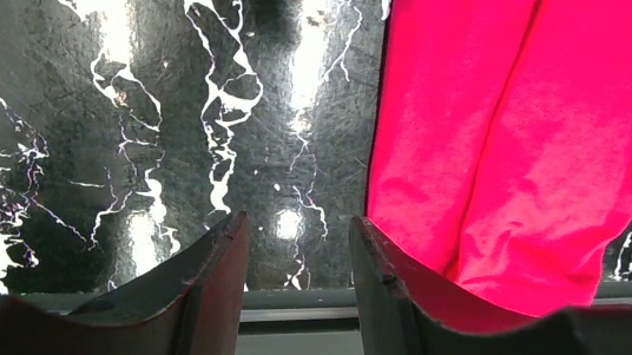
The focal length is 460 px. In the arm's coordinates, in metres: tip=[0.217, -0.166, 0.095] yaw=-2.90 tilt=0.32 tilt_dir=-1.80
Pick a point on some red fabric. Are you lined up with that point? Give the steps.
Red fabric: pixel (530, 123)
Going straight down, the gripper lands at: (273, 110)
Offset right in the image: about 0.130 m
Offset up in the image: about -0.009 m
Image right, in the arm's axes = (cos(yaw), sin(yaw)) = (cos(-2.90), sin(-2.90)) = (-0.971, -0.239)
Image up, in the arm's axes = (-sin(yaw), cos(yaw)) = (0.239, -0.971)
Move = offset right * image right + offset up * image up = 0.130 * (-0.971, -0.239) + (-0.009) * (0.239, -0.971) = (-0.128, -0.022) m
Target = tip + move = (0.217, -0.166) + (-0.128, -0.022) = (0.089, -0.188) m
Length of the move = sqrt((-0.128)^2 + (-0.022)^2) = 0.130 m
Lined up (within 0.02 m)? 0.130 >= 0.02, so no
